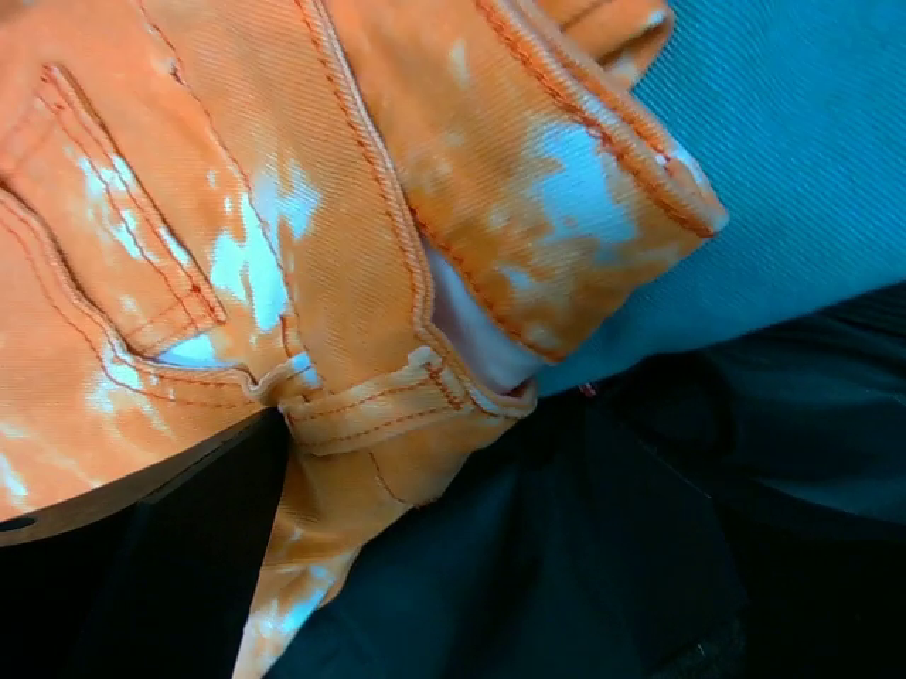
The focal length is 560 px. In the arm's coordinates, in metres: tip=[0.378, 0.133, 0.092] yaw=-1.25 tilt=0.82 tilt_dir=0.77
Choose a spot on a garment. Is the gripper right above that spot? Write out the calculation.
Garment: pixel (283, 170)
Going straight down, the gripper lands at: (436, 415)
Offset right in the picture ≈ -0.013 m
Offset up in the picture ≈ 0.059 m
Picture right, in the arm's axes = (cos(yaw), sin(yaw)) = (cos(-1.25), sin(-1.25)) = (0.315, -0.949)
Picture up, in the arm's axes = (-sin(yaw), cos(yaw)) = (0.949, 0.315)
Move = offset right × picture right + offset up × picture up = -0.013 × (0.315, -0.949) + 0.059 × (0.949, 0.315) = (0.052, 0.031) m
Goal = tip + move = (0.378, 0.133) + (0.052, 0.031) = (0.430, 0.164) m
Distance to move = √(0.052² + 0.031²) = 0.061 m
Lined up (within 0.02 m)? 0.061 ≥ 0.02, so no
